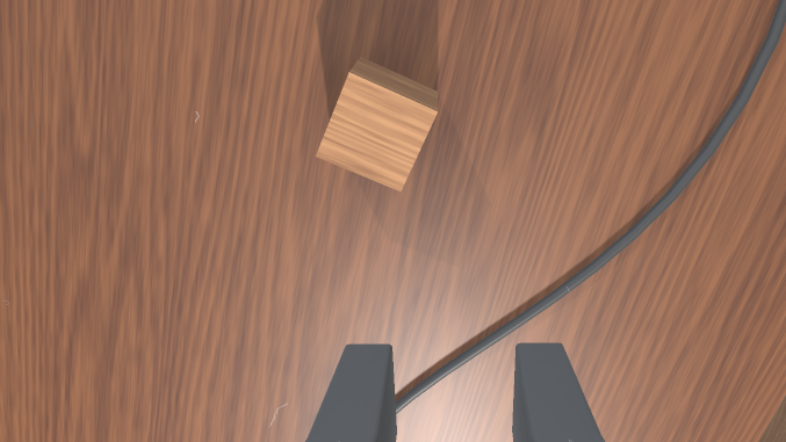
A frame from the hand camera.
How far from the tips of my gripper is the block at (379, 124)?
107 mm.
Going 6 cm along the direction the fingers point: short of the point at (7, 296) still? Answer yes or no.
Yes.
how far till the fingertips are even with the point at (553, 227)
134 mm.
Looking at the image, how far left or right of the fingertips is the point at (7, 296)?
Left: 185 mm.
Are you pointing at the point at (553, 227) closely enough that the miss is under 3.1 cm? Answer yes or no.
No.
